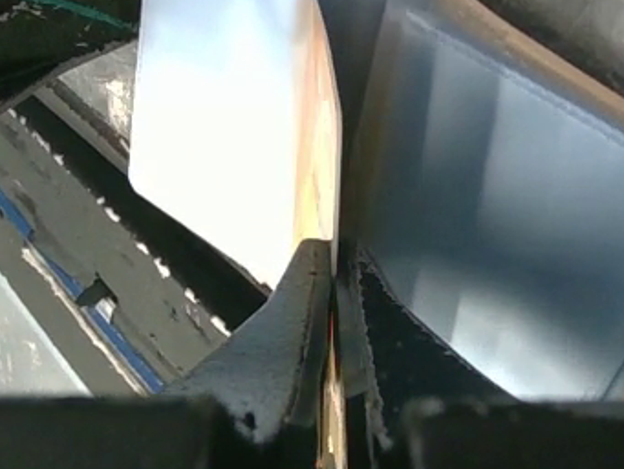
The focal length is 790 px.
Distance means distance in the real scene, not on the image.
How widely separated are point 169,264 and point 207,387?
18.4cm

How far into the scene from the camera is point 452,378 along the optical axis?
84 millimetres

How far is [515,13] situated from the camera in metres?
0.122

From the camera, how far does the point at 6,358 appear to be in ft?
1.570

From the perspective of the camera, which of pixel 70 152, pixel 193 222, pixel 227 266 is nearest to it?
pixel 193 222

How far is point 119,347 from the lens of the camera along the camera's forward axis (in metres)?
0.316

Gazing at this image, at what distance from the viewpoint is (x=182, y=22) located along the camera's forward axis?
0.186 m

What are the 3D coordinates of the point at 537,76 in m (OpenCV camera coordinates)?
(0.035, -0.025, 0.120)

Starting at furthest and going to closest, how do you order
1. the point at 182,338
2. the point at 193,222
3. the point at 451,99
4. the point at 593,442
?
the point at 182,338 > the point at 193,222 > the point at 451,99 > the point at 593,442

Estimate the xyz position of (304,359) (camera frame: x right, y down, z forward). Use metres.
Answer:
(-0.001, 0.014, 0.089)

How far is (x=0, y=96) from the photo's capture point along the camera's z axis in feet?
0.632

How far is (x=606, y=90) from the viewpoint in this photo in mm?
114

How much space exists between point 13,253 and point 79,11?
22.6cm

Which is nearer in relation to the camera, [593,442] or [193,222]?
[593,442]

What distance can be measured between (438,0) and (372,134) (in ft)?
0.094

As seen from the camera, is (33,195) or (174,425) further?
(33,195)

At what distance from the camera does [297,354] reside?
0.296 feet

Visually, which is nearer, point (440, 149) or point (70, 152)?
point (440, 149)

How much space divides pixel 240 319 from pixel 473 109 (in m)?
0.129

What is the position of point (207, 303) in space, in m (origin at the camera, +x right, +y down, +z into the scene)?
(-0.032, 0.021, 0.249)

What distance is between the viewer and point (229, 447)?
3.9cm

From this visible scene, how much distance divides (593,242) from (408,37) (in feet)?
0.154
